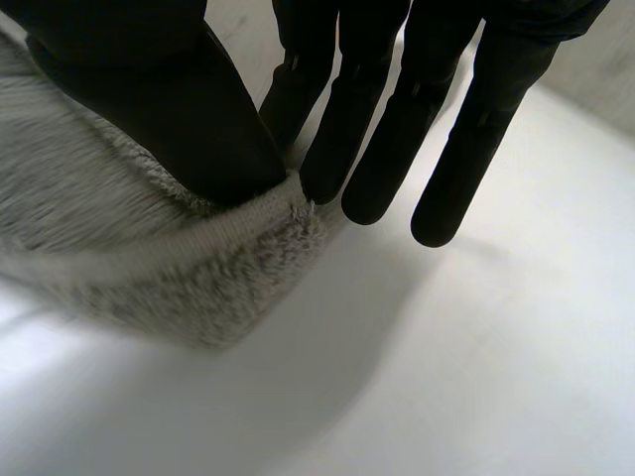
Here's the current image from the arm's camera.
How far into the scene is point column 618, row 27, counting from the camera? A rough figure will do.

51 centimeters.

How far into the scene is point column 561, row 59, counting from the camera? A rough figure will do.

56 centimeters.

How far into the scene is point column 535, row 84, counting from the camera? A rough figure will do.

59 centimeters.

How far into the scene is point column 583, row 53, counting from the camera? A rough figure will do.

54 centimeters.

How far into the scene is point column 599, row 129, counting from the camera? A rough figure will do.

55 centimeters.

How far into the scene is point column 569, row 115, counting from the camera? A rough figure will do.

50 centimeters.

